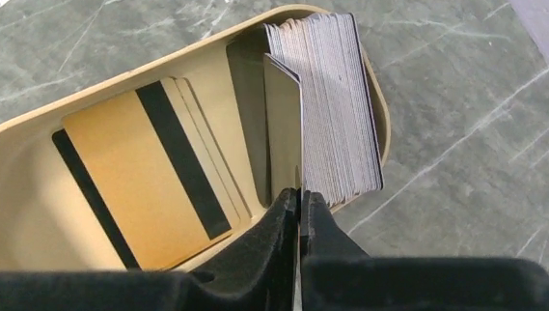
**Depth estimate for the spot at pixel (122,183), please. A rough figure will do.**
9 inches

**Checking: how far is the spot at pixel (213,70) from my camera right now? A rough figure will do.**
9 inches

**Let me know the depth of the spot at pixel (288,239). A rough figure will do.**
4 inches

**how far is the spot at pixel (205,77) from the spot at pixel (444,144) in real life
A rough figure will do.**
7 inches

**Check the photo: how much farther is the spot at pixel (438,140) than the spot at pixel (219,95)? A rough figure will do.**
2 inches

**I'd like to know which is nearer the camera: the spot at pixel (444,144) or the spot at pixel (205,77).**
the spot at pixel (205,77)

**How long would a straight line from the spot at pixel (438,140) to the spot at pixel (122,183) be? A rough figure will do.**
8 inches

